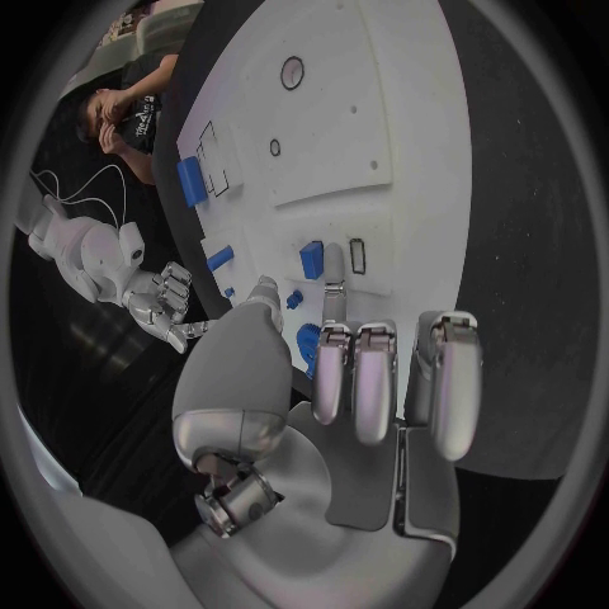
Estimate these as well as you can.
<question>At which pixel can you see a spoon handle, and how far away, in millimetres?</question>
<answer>no spoon handle in this image</answer>
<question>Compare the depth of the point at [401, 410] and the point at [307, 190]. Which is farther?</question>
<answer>point at [401, 410]</answer>
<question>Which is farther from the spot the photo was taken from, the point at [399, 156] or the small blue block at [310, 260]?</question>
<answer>small blue block at [310, 260]</answer>
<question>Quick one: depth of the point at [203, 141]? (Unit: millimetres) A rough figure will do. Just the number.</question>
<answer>151</answer>
